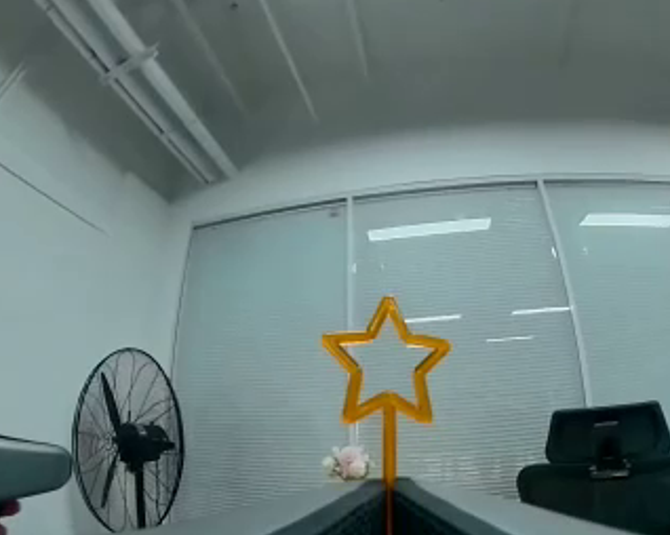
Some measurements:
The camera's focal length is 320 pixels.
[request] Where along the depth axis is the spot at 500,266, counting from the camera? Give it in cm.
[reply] Somewhere near 147.1 cm.
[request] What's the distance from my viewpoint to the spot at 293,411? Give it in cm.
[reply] About 146.2 cm.
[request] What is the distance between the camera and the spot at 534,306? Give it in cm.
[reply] Roughly 133.5 cm.
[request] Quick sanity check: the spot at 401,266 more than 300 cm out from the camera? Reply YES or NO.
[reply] NO
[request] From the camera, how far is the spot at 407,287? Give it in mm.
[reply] 1565 mm, roughly.
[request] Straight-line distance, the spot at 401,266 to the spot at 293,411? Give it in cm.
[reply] roughly 91.3 cm
